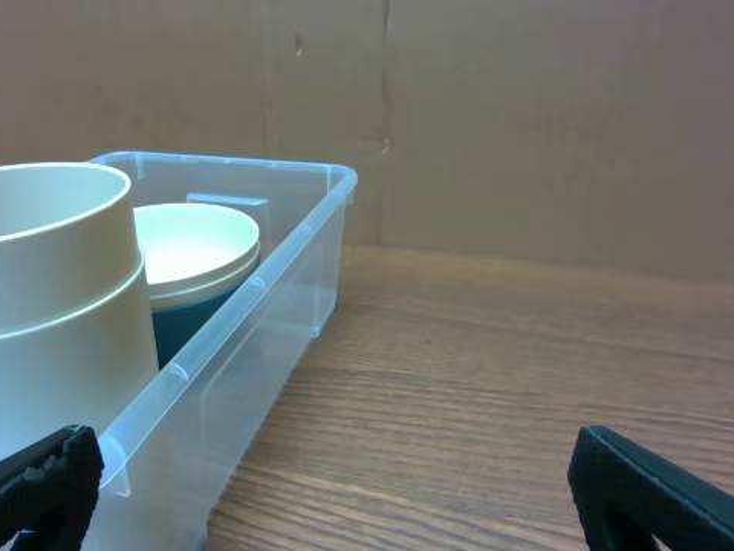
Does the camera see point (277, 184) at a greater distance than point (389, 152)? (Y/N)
N
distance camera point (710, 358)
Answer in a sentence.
Measured from the camera, point (710, 358) is 44.8 cm away.
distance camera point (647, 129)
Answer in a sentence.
Relative to the camera, point (647, 129) sits at a depth of 52.8 cm.
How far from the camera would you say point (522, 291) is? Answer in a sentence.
Relative to the camera, point (522, 291) sits at a depth of 54.6 cm.
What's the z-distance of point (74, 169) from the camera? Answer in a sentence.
From the viewpoint of this photo, point (74, 169) is 19.7 cm away.
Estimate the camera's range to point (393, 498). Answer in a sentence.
Point (393, 498) sits 30.5 cm from the camera.
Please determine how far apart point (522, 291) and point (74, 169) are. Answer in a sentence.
The vector from point (522, 291) to point (74, 169) has a length of 45.6 cm.
